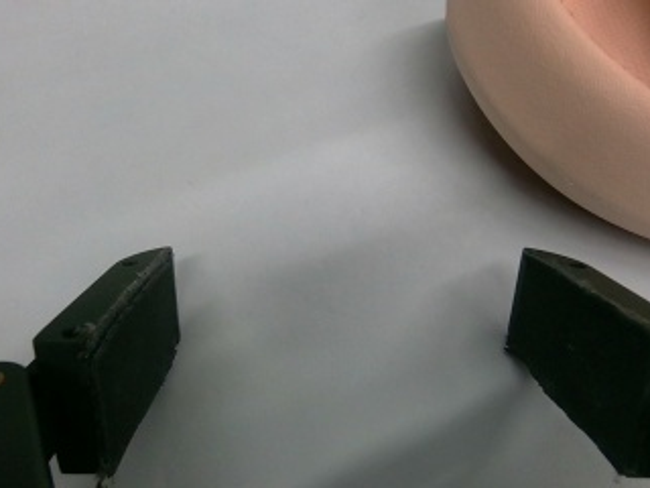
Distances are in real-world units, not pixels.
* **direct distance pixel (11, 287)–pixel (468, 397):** 122 mm
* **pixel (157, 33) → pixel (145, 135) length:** 49 mm
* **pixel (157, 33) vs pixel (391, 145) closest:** pixel (391, 145)
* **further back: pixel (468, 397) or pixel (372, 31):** pixel (372, 31)
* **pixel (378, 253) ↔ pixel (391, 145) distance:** 38 mm
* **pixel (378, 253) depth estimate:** 123 mm
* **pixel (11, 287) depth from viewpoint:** 115 mm
